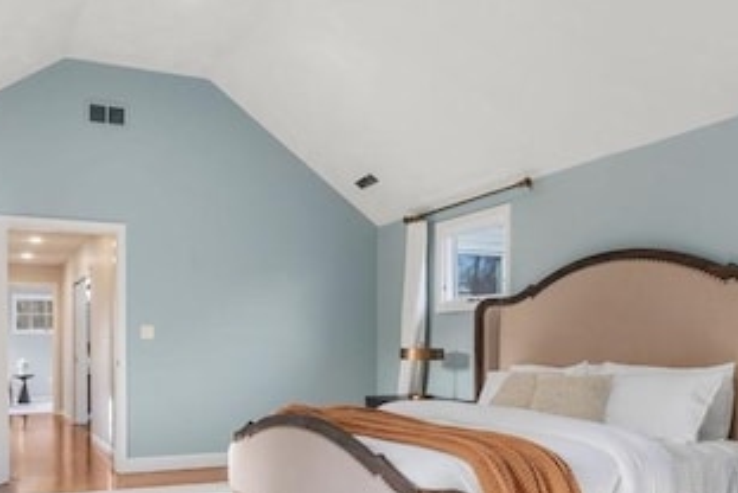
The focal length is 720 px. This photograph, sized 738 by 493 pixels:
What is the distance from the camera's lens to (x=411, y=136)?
594cm

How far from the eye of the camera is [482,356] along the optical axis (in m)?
5.69

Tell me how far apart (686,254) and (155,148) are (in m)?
4.26

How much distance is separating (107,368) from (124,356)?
1077 millimetres

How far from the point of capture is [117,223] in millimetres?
6045

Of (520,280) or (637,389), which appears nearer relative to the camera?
(637,389)

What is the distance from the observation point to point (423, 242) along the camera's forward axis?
21.4 ft

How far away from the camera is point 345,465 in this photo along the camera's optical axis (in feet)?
10.3

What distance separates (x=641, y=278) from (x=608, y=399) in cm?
89

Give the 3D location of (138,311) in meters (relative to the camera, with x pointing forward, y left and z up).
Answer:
(6.07, 2.03, -0.57)

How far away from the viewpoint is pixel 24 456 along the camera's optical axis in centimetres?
634

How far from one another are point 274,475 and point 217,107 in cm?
392

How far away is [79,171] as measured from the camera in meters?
5.94

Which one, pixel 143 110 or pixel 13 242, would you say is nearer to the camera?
pixel 143 110

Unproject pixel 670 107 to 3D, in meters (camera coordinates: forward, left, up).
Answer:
(4.52, -1.69, 0.76)

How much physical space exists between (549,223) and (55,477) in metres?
4.29

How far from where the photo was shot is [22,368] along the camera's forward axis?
11685 millimetres

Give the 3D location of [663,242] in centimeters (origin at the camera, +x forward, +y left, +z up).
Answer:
(464, -173, -1)

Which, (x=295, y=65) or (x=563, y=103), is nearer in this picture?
(x=563, y=103)

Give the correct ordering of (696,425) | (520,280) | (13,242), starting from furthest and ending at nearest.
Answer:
(13,242) > (520,280) > (696,425)

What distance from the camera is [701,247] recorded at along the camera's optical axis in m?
4.42

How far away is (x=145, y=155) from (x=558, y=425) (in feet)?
14.1

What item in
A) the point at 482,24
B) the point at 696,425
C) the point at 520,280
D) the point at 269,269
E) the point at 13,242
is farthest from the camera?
the point at 13,242
